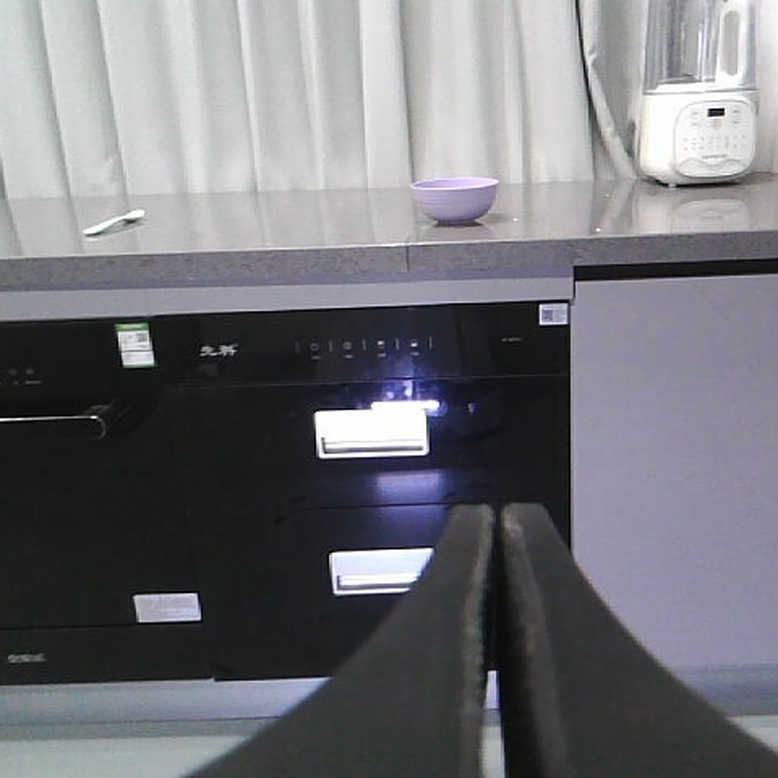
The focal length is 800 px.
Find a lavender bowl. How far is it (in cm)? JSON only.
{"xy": [453, 201], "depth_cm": 116.6}
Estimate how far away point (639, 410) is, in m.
1.171
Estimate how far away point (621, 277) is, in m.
1.091
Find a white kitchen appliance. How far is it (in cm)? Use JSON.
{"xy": [697, 122], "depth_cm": 143.5}
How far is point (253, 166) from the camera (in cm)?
163.1
